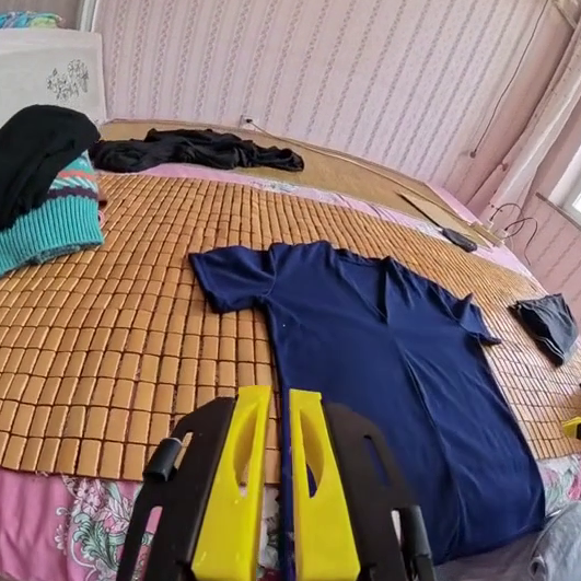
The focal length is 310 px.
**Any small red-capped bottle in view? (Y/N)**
N.

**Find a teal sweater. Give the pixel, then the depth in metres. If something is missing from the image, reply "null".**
(30, 228), 0.40 m

